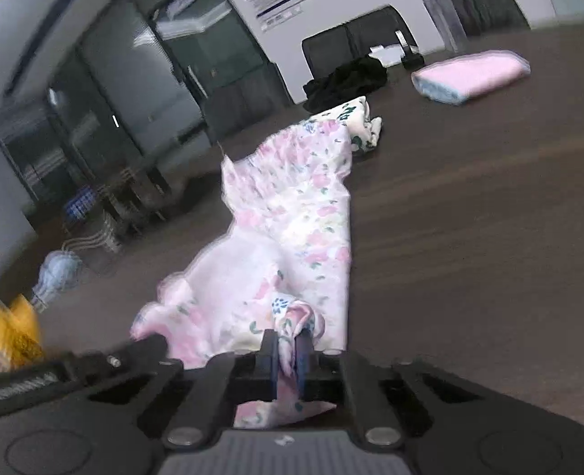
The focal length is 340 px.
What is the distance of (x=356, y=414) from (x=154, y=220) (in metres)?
0.652

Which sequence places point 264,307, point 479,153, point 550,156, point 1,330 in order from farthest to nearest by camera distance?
point 1,330 > point 479,153 > point 550,156 > point 264,307

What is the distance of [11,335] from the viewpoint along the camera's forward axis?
32.9 cm

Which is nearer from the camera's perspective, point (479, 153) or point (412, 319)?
point (412, 319)

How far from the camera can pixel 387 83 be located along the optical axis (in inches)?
26.92

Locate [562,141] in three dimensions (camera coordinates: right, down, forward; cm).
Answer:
(24.0, -9.0, 21.8)

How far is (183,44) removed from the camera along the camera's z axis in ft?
9.468

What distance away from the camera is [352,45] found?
1.269 metres

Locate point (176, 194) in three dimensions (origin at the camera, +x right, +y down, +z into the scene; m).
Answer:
(-0.207, -0.080, 0.579)

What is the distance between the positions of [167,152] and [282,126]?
0.318m

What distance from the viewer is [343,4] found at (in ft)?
7.656

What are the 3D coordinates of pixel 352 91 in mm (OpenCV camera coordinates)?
(134, -327, 694)

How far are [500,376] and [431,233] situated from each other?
121mm

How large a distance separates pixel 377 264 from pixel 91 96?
4.543 meters

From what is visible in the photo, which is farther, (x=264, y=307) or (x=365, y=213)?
(x=365, y=213)

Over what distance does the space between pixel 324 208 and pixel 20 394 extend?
0.845ft

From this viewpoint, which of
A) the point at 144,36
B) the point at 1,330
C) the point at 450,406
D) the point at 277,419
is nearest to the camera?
the point at 450,406

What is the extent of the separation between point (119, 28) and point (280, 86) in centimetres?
283.1

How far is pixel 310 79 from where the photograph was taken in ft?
9.304

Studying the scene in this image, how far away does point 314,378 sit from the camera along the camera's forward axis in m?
0.095

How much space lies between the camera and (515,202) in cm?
19.9

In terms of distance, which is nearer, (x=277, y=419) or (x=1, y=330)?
(x=277, y=419)

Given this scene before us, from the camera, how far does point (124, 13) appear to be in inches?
107.76
